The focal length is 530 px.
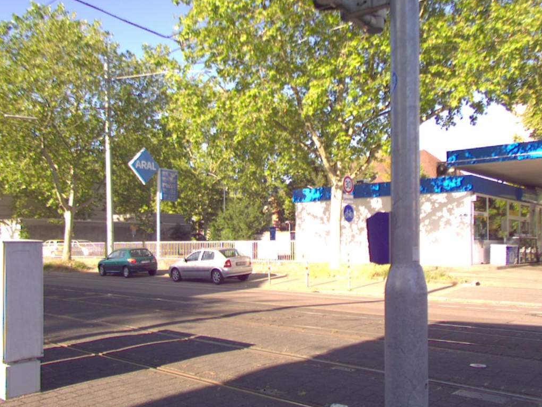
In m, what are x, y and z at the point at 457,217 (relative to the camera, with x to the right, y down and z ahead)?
(8.16, 0.59, 23.23)

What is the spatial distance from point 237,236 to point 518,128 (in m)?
43.5

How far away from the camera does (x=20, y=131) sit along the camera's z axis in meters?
30.0

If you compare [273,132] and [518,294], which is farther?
[273,132]

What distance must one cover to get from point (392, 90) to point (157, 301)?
458 inches

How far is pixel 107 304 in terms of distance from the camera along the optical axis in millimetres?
12123

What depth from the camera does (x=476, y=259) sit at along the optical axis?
23154 millimetres

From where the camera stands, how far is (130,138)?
36.0 meters

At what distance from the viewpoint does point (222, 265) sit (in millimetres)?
20901

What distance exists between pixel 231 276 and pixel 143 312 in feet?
33.9

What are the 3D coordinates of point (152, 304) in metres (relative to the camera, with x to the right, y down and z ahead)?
(-2.74, 2.28, 12.11)

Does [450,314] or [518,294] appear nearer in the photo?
[450,314]

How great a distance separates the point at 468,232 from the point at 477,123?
4.71m

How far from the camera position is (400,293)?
54.0 feet

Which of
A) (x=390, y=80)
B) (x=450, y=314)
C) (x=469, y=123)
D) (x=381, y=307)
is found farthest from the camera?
(x=469, y=123)

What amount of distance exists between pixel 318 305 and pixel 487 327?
4451 mm

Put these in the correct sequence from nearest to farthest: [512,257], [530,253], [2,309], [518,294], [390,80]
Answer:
1. [390,80]
2. [2,309]
3. [518,294]
4. [512,257]
5. [530,253]

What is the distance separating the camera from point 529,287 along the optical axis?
16.8 m

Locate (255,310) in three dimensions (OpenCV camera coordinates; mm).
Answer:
(-329, 2206, 11132)

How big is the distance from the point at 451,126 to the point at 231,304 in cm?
1260

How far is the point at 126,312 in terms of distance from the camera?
414 inches

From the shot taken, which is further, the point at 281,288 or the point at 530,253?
the point at 530,253

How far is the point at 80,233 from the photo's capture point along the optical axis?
48956mm
